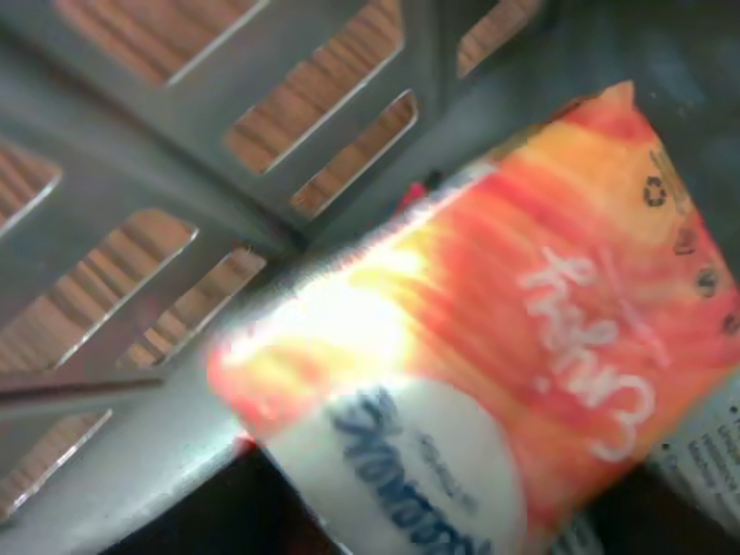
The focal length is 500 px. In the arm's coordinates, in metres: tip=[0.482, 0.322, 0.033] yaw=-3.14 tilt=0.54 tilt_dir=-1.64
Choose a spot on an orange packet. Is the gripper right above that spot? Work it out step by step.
Orange packet: at (506, 326)
Where the gripper would land: (427, 455)
Gap right in the image: about 0.008 m
Gap up in the image: about 0.025 m
Image right, in the arm's axes = (cos(yaw), sin(yaw)) = (cos(-3.14), sin(-3.14)) = (-1.000, -0.002)
Image up, in the arm's axes = (-sin(yaw), cos(yaw)) = (0.002, -1.000)
Move = gap right * image right + gap up * image up = 0.008 * (-1.000, -0.002) + 0.025 * (0.002, -1.000) = (-0.008, -0.025) m
New position = tip + move = (0.482, 0.322) + (-0.008, -0.025) = (0.474, 0.297) m
Length of the move = sqrt((-0.008)^2 + (-0.025)^2) = 0.026 m
Lined up (within 0.02 m)? 0.026 >= 0.02, so no
